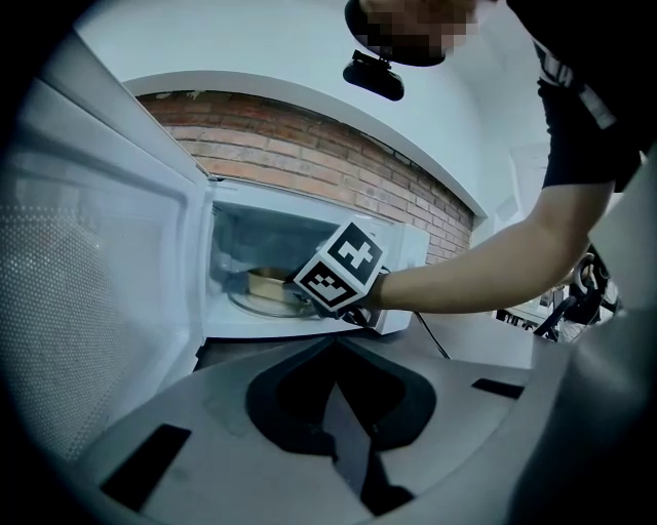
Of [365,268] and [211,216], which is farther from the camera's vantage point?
[211,216]

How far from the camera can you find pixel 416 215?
72.0 cm

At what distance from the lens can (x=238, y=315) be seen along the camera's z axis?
22.9 centimetres

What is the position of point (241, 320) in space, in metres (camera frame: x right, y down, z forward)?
(-0.142, 0.096, 0.219)

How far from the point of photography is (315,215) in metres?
0.23

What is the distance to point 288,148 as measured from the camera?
0.45 metres

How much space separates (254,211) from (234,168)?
0.34 meters

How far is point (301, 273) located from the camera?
16.6cm

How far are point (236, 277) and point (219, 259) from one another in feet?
0.24

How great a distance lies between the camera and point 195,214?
13.9 centimetres

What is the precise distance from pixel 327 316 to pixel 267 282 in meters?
0.15

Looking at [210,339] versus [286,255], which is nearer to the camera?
[210,339]

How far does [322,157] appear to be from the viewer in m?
0.50

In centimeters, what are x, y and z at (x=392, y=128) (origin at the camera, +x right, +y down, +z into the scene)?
(22.7, -48.6, 44.0)

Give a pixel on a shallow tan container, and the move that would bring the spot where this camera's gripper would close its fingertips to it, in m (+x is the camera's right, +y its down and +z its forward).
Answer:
(264,284), offset (-0.142, -0.005, 0.187)

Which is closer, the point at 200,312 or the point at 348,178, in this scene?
the point at 200,312

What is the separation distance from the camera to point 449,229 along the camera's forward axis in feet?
2.83

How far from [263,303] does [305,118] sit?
0.63 m
